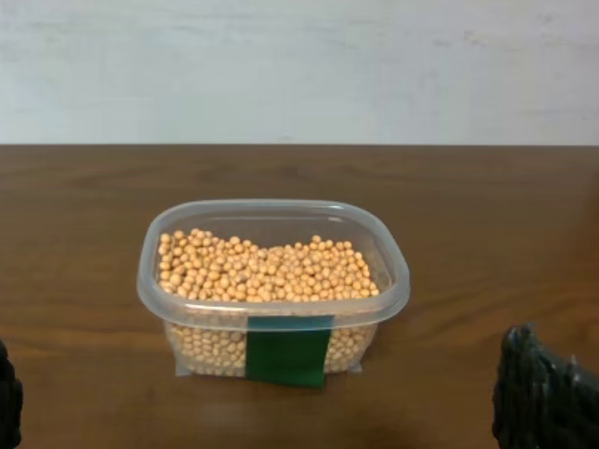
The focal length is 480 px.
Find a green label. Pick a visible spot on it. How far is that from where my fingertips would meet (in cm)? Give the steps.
Where the fingertips would meet: pixel (244, 395), depth ≈ 9.5 cm
Green label: pixel (285, 353), depth ≈ 27.1 cm
Forward = object depth − fingertip depth = 27.1 − 9.5 = 17.6 cm
Right of the fingertips ≈ 2.2 cm
Down from the fingertips ≈ 4.1 cm
Distance = √(forward² + right² + down²) = √(17.6² + 2.2² + 4.1²) = 18.2 cm
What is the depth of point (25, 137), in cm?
59.7
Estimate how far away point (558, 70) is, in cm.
61.1
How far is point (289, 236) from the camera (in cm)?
34.9
